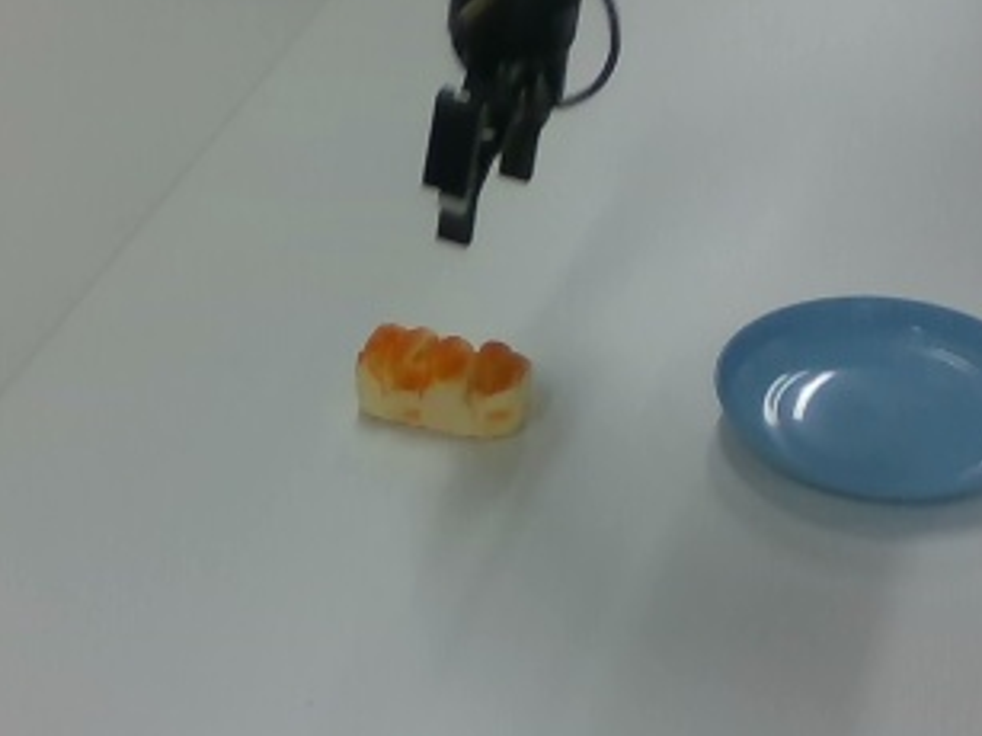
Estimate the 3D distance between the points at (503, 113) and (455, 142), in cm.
4.4
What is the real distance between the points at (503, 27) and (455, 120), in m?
0.057
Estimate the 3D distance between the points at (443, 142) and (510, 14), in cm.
7.9
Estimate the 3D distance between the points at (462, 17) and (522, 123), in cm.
12.3
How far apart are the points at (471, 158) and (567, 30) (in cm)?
9.0
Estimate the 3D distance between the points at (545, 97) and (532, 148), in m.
0.048
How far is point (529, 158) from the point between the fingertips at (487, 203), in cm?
4.6
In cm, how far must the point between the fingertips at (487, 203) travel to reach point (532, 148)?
4.9
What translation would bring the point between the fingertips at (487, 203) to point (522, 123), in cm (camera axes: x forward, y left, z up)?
1.0, -2.3, 5.0
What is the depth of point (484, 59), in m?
1.098
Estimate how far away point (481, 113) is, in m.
1.086
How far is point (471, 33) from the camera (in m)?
1.095
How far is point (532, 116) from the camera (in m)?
1.198
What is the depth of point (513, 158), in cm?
121.9
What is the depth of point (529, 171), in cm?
121.8
